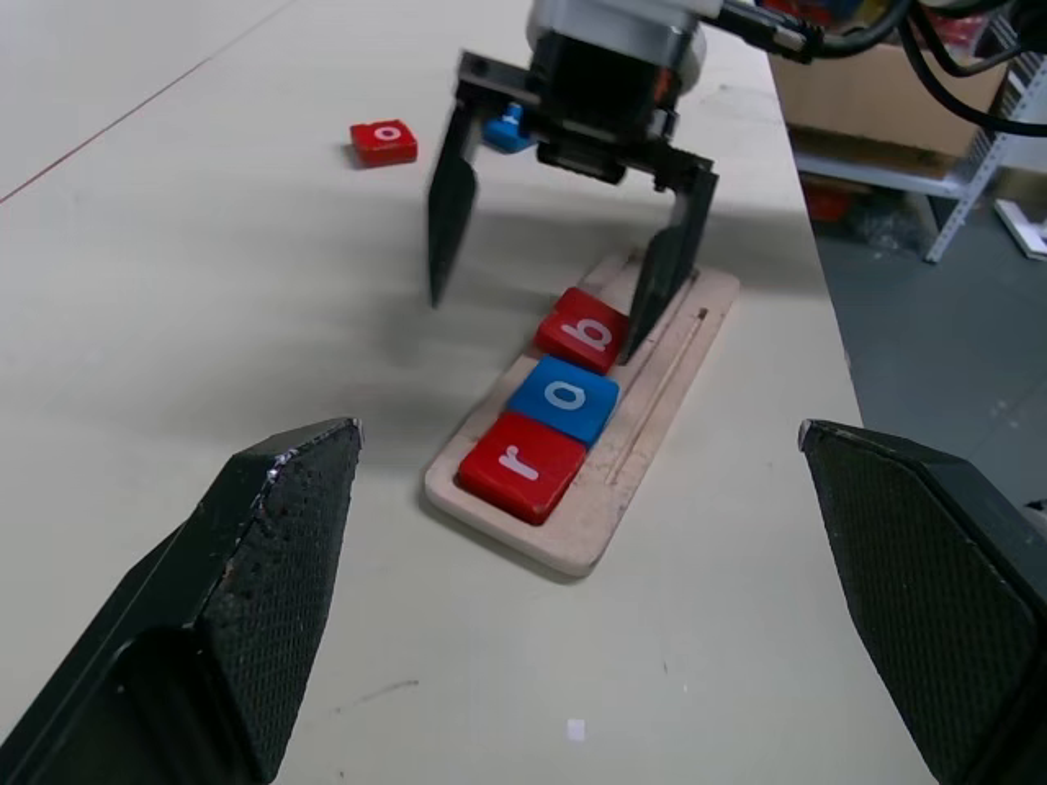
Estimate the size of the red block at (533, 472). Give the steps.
Physical size ≈ 3.2 cm
Endpoints: (477, 443), (565, 489)
Apparent size = √((565 − 477)² + (489 − 443)²) = 99 px
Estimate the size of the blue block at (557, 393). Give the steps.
Physical size ≈ 3.2 cm
Endpoints: (527, 379), (608, 417)
Apparent size = √((608 − 527)² + (417 − 379)²) = 89 px
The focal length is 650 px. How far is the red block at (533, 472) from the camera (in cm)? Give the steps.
Depth = focal length × physical size / apparent size = 650 × 3.2 / 99 = 21.0 cm
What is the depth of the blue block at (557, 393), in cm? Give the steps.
Depth = focal length × physical size / apparent size = 650 × 3.2 / 89 = 23.4 cm
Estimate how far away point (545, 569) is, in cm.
19.2
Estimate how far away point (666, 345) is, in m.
0.263
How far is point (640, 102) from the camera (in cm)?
19.8
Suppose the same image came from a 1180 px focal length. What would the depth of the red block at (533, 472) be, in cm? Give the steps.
Depth = focal length × physical size / apparent size = 1180 × 3.2 / 99 = 38.1 cm
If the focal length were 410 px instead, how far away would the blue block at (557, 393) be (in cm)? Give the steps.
Depth = focal length × physical size / apparent size = 410 × 3.2 / 89 = 14.7 cm
